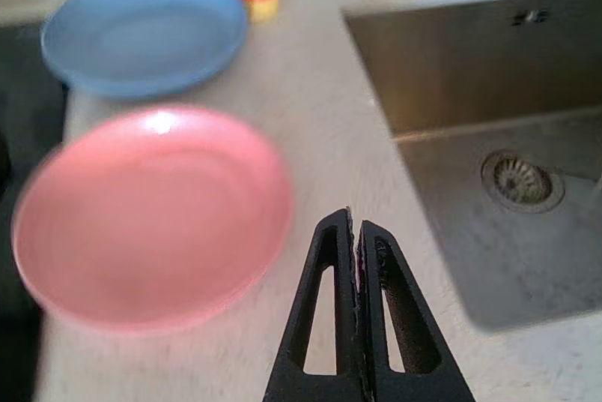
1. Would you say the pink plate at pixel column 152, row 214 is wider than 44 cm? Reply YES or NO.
NO
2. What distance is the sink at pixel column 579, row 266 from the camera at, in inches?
24.3 in
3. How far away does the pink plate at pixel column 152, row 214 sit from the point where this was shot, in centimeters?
38.7 cm
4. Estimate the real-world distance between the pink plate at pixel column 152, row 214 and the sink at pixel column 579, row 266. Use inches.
20.6 in
